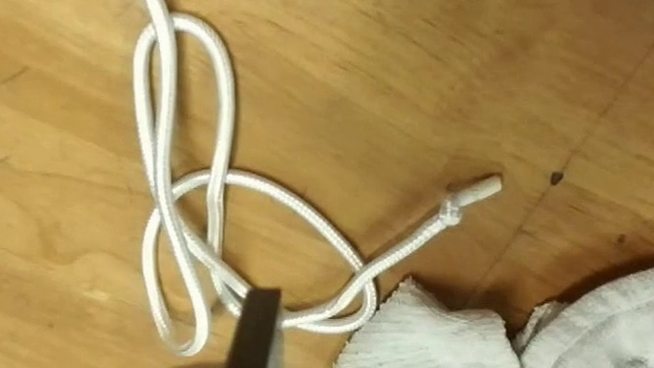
how far away is the spot at x=312, y=182 from the camera in this shot
I need it in mm.
Answer:
326
Find the distance between the spot at x=332, y=151 and the camera. I need it in mm.
Answer:
318
Which is nearer to us in this shot, the spot at x=293, y=76 or the spot at x=57, y=215?
Answer:
spot at x=293, y=76
what is distance of the spot at x=154, y=82 to the camera
I need it in mm.
Answer:
310
distance the spot at x=154, y=82 and the spot at x=293, y=76
I need it in mm.
Answer:
56
If you stretched a string from the spot at x=57, y=215 straight to the spot at x=265, y=200, how long would it be (mm)?
Answer:
97
